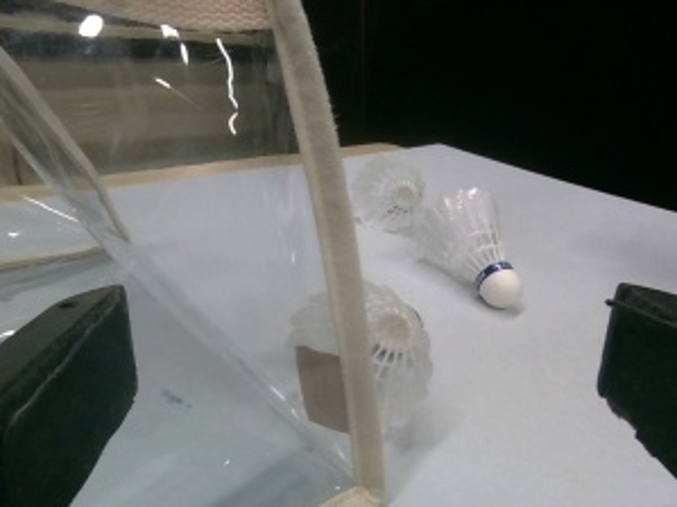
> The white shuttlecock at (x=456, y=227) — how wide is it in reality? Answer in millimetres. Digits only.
46
